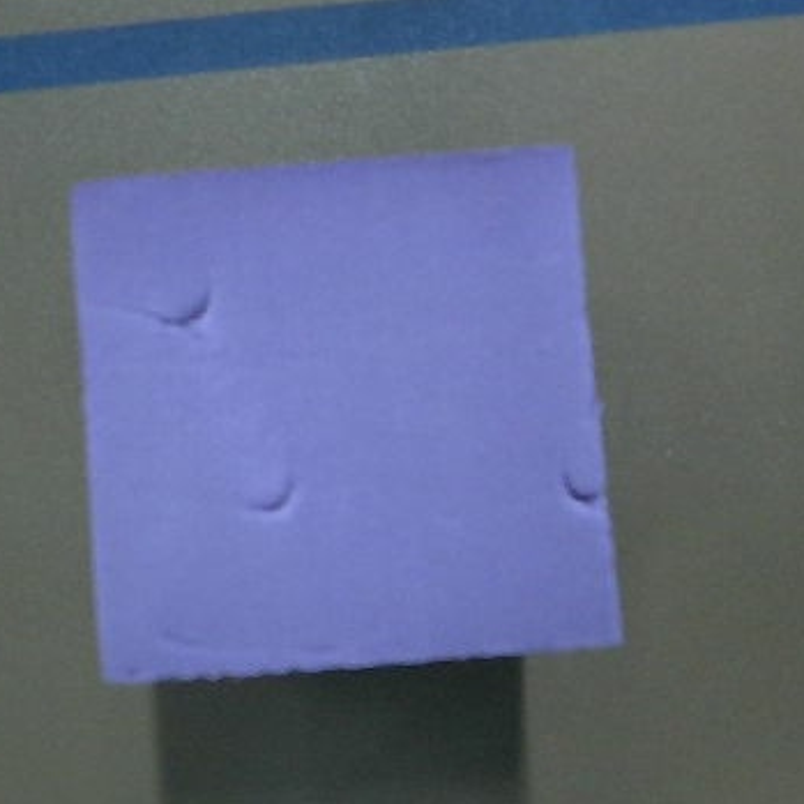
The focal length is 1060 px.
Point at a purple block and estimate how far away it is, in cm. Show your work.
Pixel: (349, 471)
Opposite edges: (88, 433), (596, 396)
Span in the image = sqrt((596 - 88)^2 + (433 - 396)^2) = 509 px
True span: about 6.0 cm
Depth = focal length * true span / span in the image = 1060 * 6.0 / 509 = 12.5 cm
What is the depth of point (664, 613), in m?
0.184
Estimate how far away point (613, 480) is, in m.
0.185
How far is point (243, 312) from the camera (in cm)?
12.7
